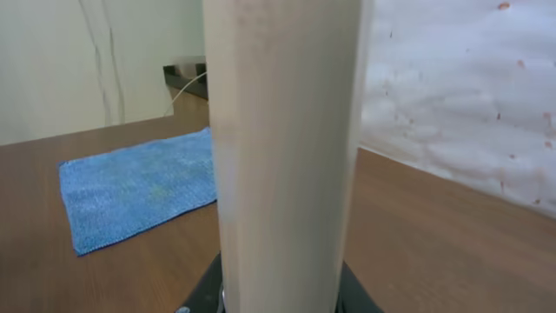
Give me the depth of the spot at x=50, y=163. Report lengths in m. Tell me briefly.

The spot at x=50, y=163 has a depth from the camera of 0.539 m.

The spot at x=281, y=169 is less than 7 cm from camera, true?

yes

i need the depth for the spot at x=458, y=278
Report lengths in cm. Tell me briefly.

Relative to the camera, the spot at x=458, y=278 sits at a depth of 27.3 cm.

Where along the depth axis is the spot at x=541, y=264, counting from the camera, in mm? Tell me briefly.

The camera is separated from the spot at x=541, y=264 by 288 mm.

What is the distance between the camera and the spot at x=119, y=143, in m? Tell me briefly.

Relative to the camera, the spot at x=119, y=143 sits at a depth of 0.630 m.

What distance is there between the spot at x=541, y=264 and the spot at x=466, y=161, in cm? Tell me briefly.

The spot at x=541, y=264 and the spot at x=466, y=161 are 17.4 cm apart.

